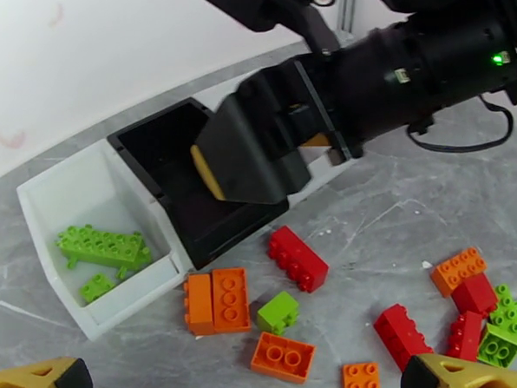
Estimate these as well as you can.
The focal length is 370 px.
Q1. Of the gripper's left or right sides in the wrist camera view, which one has the small orange brick near 467,265?
A1. Right

Q2. Which edge of the image, right or left, is the small orange brick near 467,265 closer to than the gripper is?
A2. Right

